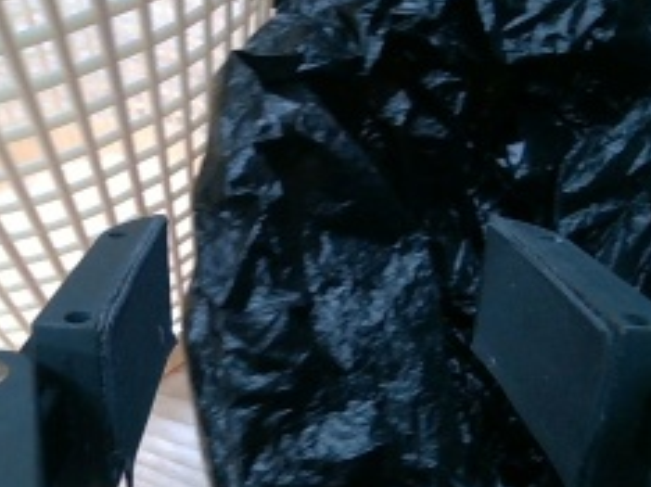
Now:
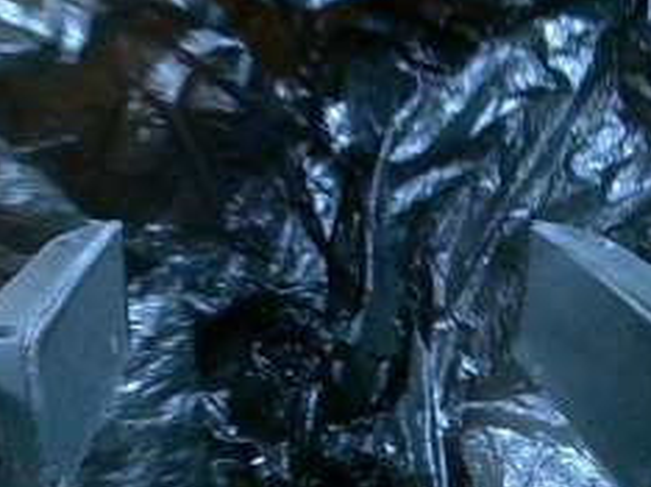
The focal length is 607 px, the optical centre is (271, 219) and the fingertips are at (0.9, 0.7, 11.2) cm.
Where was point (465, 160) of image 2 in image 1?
[619, 198]
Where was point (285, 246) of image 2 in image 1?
[458, 268]
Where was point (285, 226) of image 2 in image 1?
[459, 250]
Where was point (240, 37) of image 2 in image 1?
[457, 79]
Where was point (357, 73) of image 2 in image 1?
[526, 123]
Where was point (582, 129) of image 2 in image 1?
out of view
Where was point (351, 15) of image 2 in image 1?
[517, 81]
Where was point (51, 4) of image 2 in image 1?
[362, 32]
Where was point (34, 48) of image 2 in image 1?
[353, 59]
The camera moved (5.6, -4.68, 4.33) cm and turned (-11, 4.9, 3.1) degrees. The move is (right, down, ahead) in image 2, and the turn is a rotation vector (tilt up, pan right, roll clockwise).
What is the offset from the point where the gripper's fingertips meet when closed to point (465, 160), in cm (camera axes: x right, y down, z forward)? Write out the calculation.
Same point in image 1: (619, 198)
Lens distortion: small
With the camera's turn undone = (619, 198) rotated by (11, -4.9, -3.1) degrees = (557, 65)
Parallax in y = 65 − 160 = -95 px
Pixels from centre = 65 − 219 = -154 px
Depth = (focal length × move down − pixels from centre × move ahead) ÷ parallax = (607 × (-4.68) − (-154) × 4.33) ÷ (-95) = (-2840.76 − (-666.82)) ÷ (-95) = -2173.94 ÷ (-95) = 22.9 cm
Right of the camera = (x − centre x) × depth ÷ focal length = (465 − 271) × 22.9 ÷ 607 = 7.3 cm
Down from the camera = (y − centre y) × depth ÷ focal length = (160 − 219) × 22.9 ÷ 607 = -2.2 cm
Offset = (right, down, depth) − fingertips = (7.3, -2.2, 22.9) − (0.9, 0.7, 11.2) = (6.4, -2.9, 11.7) cm
If I closed now, would that point be between the fingertips? no
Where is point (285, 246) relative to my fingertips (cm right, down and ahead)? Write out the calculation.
Same point in image 1: (458, 268)
Lens distortion: small
With the camera's turn undone = (458, 268) rotated by (11, -4.9, -3.1) degrees = (402, 143)
Parallax in x = 402 − 285 = 117 px
Pixels from centre = 402 − 271 = 131 px
Depth = (focal length × move right − pixels from centre × move ahead) ÷ parallax = (607 × 5.6 − 131 × 4.33) ÷ 117 = (3399.2 − 567.23) ÷ 117 = 2831.97 ÷ 117 = 24.2 cm
Right of the camera = (x − centre x) × depth ÷ focal length = (285 − 271) × 24.2 ÷ 607 = 0.6 cm
Down from the camera = (y − centre y) × depth ÷ focal length = (246 − 219) × 24.2 ÷ 607 = 1.1 cm
Offset = (right, down, depth) − fingertips = (0.6, 1.1, 24.2) − (0.9, 0.7, 11.2) = (-0.3, 0.4, 13.0) cm
If I closed now, would that point be between the fingertips? no
